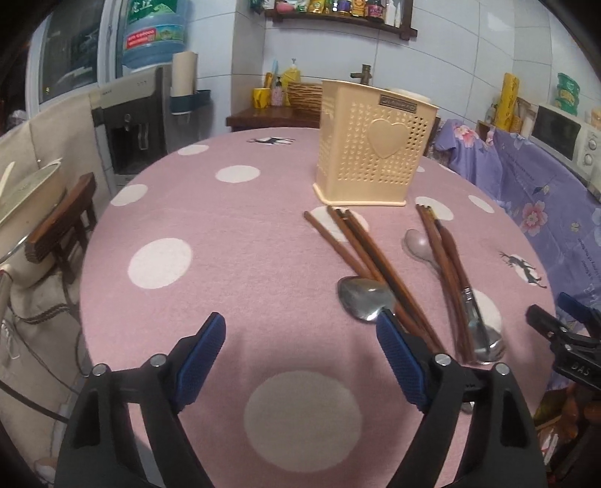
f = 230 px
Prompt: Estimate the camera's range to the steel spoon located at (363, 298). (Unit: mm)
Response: Approx. 173 mm

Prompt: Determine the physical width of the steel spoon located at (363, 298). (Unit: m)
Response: Approx. 0.047 m

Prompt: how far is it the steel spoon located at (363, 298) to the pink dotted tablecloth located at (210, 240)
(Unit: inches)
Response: Approx. 6.1 in

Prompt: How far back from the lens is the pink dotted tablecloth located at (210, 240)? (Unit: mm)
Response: Approx. 222 mm

